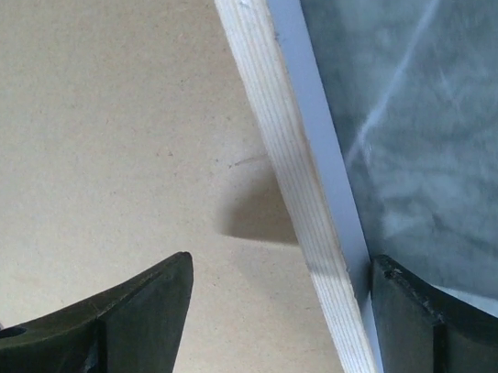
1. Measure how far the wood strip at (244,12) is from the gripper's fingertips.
3.3 in.
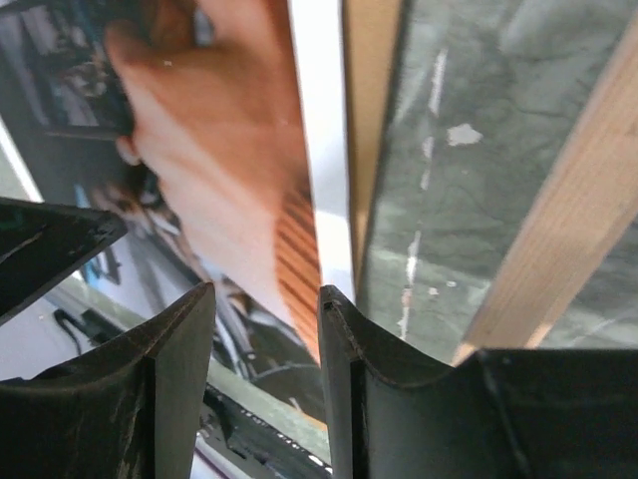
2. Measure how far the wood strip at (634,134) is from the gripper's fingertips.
4.3 in.
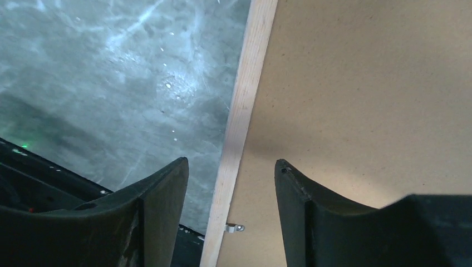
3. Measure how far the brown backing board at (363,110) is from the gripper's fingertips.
4.4 in.
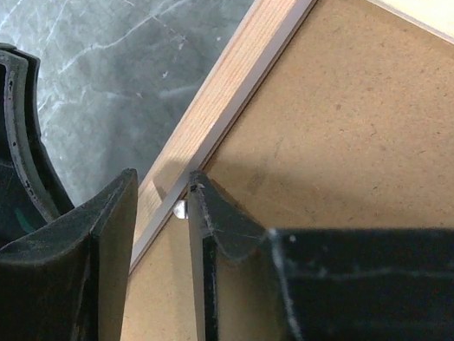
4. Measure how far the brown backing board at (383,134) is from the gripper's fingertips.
3.1 in.
